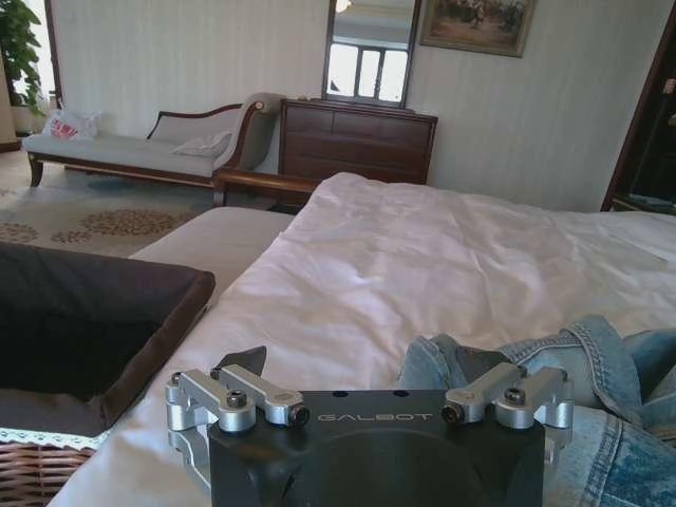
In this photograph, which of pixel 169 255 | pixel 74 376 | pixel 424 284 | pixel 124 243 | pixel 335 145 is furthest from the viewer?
pixel 335 145

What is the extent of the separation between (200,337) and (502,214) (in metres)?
1.231

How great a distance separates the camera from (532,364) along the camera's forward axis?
346 mm

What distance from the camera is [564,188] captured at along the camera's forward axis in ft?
11.848

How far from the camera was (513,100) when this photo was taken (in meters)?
3.421

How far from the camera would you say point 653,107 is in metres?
3.204

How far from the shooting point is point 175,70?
142.40 inches

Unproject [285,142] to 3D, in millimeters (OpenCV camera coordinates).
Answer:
(-418, -909, 3233)

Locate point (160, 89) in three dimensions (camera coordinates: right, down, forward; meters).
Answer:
(-1.600, -1.515, 3.687)

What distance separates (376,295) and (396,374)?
214 mm

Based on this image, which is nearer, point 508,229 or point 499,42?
point 508,229

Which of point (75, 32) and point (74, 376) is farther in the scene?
point (75, 32)

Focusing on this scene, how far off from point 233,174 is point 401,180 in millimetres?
1714

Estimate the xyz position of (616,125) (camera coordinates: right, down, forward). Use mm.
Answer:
(2280, -1104, 3398)

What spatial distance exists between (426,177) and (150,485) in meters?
3.118

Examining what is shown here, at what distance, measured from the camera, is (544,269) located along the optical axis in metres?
0.909

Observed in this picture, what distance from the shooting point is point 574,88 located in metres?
3.340

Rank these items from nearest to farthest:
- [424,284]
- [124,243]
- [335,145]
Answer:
[424,284]
[124,243]
[335,145]

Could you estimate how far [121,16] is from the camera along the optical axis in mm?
3516

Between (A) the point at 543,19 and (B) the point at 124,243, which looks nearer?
(B) the point at 124,243

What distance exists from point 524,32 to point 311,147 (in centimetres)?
190.2

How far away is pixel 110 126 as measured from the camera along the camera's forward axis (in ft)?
12.610

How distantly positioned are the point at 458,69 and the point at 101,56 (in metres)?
3.096
